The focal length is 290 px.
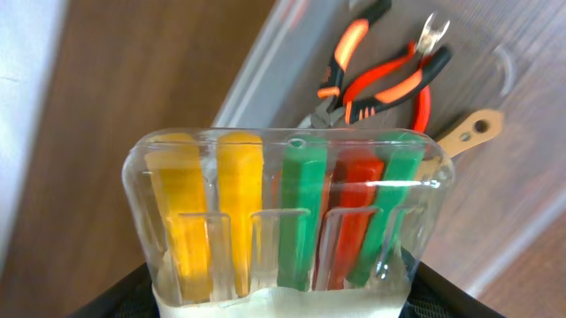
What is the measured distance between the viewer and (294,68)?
26.2 cm

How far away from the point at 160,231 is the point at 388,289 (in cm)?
5.8

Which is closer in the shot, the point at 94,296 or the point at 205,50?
the point at 205,50

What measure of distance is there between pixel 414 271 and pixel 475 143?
19.5 centimetres

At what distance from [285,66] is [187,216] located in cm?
22.7

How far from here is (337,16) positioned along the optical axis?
24.6 centimetres

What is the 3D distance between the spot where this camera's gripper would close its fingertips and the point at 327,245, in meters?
0.034

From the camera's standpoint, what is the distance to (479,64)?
23.0 cm

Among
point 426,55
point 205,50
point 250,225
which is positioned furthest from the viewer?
point 205,50

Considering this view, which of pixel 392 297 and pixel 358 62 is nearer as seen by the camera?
pixel 392 297

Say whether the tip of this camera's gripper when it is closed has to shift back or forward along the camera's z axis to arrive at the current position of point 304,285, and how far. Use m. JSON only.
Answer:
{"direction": "back", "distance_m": 0.026}

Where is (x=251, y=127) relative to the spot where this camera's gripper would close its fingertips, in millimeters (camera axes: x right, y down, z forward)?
(-31, -65, 187)

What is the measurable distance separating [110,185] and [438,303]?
0.360 meters

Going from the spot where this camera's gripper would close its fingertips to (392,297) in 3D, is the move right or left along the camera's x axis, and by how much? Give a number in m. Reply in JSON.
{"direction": "right", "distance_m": 0.029}

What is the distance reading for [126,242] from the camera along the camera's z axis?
345 millimetres

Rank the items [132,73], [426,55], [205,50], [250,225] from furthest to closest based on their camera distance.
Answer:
[132,73] → [205,50] → [426,55] → [250,225]

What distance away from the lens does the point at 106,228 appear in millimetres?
347

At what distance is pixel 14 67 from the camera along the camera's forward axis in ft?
0.969

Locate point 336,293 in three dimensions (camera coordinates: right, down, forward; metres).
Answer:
(0.013, 0.033, 0.071)

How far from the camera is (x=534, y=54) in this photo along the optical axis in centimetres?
22.1

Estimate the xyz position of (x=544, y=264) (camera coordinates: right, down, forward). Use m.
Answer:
(0.229, 0.092, 0.250)

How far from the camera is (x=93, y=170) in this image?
0.334 m

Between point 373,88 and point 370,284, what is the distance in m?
0.208

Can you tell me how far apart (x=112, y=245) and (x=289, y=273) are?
0.362 meters

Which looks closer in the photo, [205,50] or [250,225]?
[250,225]

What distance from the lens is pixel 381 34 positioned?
9.50 inches

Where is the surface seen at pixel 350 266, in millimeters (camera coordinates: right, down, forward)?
(16, 26, 69)
